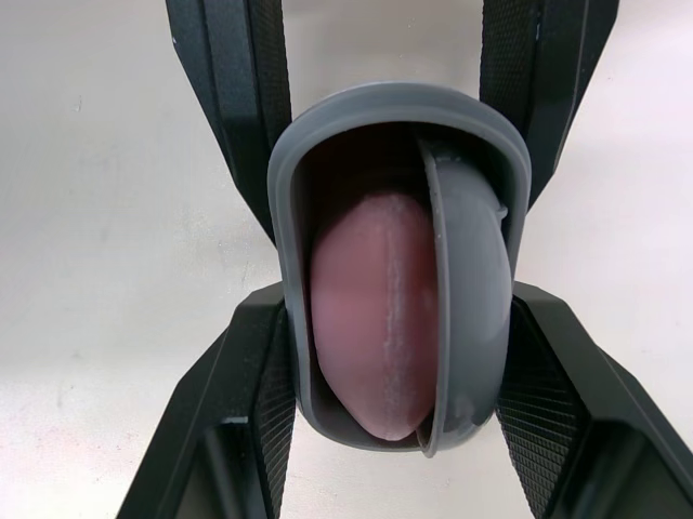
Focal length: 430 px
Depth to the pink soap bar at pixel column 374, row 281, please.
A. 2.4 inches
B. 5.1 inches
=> A
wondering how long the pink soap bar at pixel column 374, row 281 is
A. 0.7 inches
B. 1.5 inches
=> B
